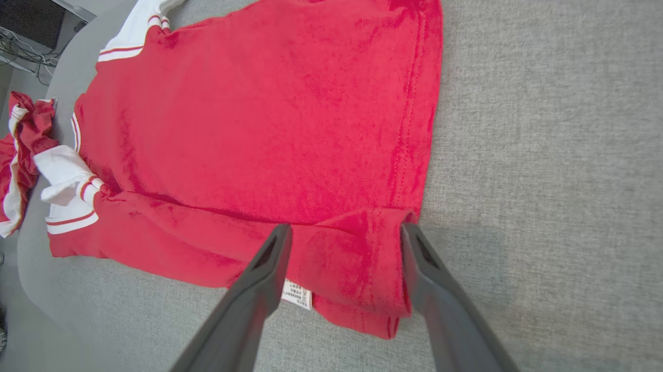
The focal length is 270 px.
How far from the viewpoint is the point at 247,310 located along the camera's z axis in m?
0.069

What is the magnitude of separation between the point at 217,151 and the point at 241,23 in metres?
0.098

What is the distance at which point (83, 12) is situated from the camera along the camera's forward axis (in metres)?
0.911

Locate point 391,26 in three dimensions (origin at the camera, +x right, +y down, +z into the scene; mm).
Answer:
(33, -89, 157)

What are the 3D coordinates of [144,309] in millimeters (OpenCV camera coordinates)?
(-159, 105, 227)

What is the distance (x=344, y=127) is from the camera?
161mm

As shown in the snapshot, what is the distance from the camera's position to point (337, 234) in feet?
0.457

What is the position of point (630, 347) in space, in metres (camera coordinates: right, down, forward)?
(0.118, 0.063, 0.094)

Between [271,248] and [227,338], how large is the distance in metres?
0.035

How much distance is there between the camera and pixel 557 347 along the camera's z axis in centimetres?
10.4

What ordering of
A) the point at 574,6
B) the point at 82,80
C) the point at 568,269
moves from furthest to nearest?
the point at 82,80 > the point at 574,6 > the point at 568,269

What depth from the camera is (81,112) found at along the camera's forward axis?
32.6 centimetres

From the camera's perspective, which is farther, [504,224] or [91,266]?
[91,266]

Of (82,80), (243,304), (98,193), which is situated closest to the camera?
(243,304)

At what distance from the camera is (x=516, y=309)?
112mm

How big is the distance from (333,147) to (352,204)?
0.036 meters

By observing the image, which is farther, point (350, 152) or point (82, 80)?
point (82, 80)

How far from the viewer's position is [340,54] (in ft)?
0.547

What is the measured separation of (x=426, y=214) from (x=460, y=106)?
2.27 inches

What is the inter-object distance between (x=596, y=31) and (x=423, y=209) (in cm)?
11.4

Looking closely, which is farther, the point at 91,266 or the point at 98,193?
the point at 91,266

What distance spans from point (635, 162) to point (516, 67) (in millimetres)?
66

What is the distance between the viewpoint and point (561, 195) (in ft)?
0.372
